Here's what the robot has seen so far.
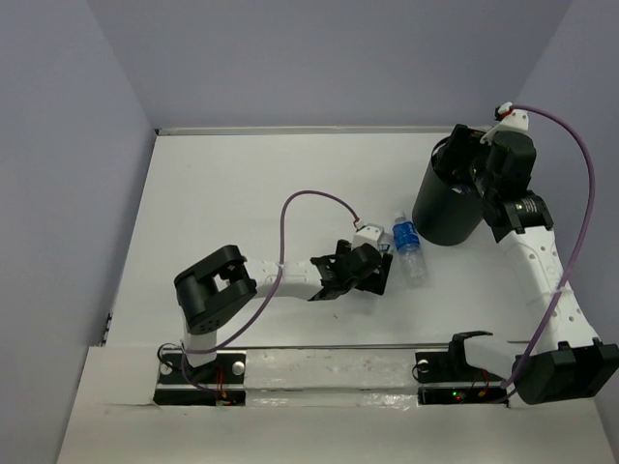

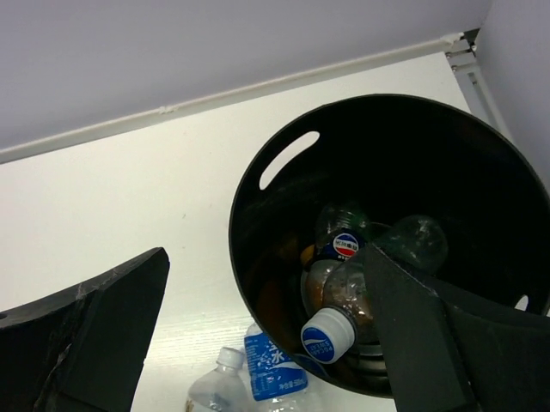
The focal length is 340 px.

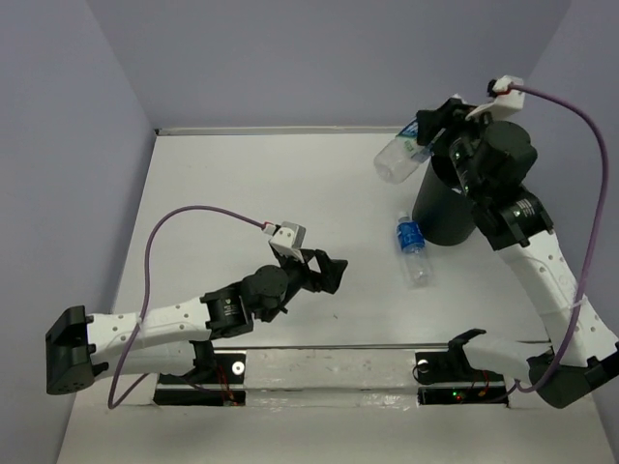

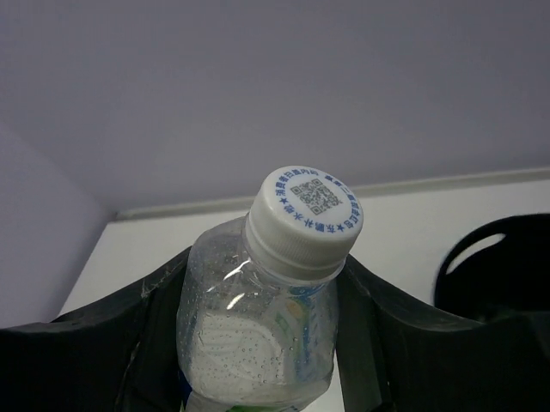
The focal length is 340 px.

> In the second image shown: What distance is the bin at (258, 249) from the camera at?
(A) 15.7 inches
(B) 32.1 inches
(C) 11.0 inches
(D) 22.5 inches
(C) 11.0 inches
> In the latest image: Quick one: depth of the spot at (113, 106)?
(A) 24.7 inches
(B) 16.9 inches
(A) 24.7 inches
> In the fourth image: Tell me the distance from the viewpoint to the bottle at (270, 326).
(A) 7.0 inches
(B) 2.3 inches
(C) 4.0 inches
(C) 4.0 inches
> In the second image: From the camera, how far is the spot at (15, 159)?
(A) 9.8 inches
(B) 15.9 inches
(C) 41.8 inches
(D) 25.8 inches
(D) 25.8 inches
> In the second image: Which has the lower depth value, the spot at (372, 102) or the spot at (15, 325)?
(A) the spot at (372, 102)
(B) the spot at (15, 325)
(B) the spot at (15, 325)
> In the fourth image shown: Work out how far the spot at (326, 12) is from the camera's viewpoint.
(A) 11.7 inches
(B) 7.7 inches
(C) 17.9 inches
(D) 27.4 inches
(C) 17.9 inches
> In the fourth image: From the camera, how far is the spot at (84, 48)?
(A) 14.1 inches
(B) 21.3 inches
(B) 21.3 inches
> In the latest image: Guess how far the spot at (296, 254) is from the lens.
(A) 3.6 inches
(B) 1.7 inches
(A) 3.6 inches
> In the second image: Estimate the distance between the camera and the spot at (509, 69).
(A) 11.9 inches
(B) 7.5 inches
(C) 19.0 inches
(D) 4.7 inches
(C) 19.0 inches
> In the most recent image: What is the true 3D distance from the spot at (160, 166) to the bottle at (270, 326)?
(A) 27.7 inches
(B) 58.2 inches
(A) 27.7 inches
